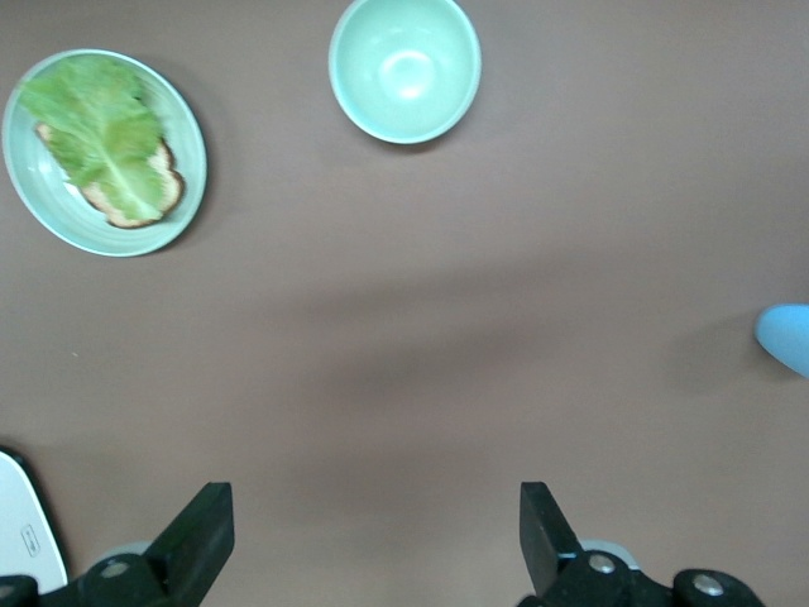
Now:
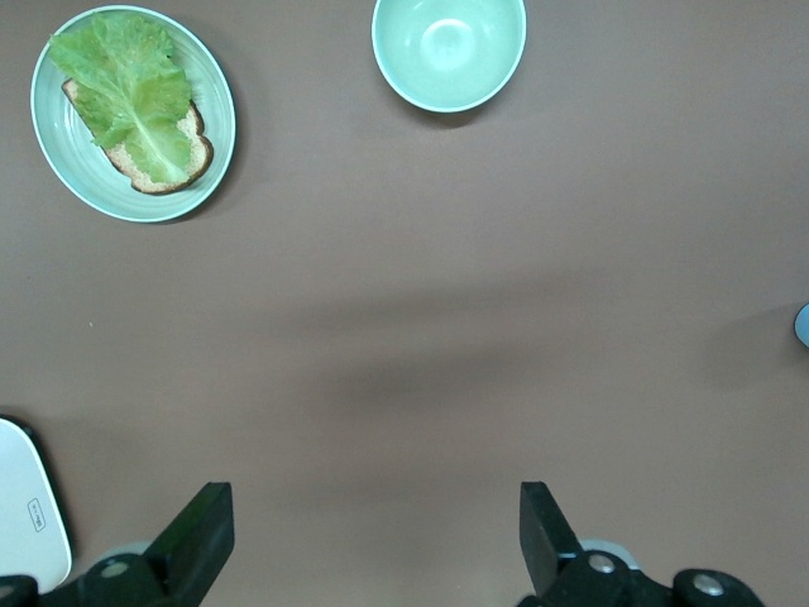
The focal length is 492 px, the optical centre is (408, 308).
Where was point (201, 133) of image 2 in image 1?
[172, 168]
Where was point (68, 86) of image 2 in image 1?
[41, 128]
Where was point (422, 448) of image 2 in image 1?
[402, 461]
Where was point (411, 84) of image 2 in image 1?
[373, 117]
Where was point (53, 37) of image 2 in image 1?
[23, 83]
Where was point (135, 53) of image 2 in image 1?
[104, 95]
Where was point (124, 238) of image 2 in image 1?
[103, 271]
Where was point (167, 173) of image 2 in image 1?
[140, 211]
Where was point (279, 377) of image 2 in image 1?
[261, 398]
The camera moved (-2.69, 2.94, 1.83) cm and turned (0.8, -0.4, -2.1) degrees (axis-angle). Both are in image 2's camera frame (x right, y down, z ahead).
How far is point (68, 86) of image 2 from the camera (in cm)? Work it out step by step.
Match in image 1: (41, 128)
Lens distortion: small
Corrected for the turn = (41, 128) rotated by (-0.8, 0.4, 2.1) degrees = (55, 124)
Shift in y = 124 - 86 = 38 px
Pixels from centre = 124 - 308 = -184 px
Depth = (focal length * move down - pixels from centre * move ahead) / shift = (492 * 2.94 - (-184) * 1.83) / 38 = (1446.48 - (-336.72)) / 38 = 1783.2 / 38 = 46.9 cm
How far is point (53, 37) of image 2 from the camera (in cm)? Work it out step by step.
Match in image 1: (23, 83)
Lens distortion: small
Corrected for the turn = (23, 83) rotated by (-0.8, 0.4, 2.1) degrees = (39, 79)
Shift in y = 79 - 37 = 42 px
Pixels from centre = 79 - 308 = -229 px
Depth = (focal length * move down - pixels from centre * move ahead) / shift = (492 * 2.94 - (-229) * 1.83) / 42 = (1446.48 - (-419.07)) / 42 = 1865.55 / 42 = 44.4 cm
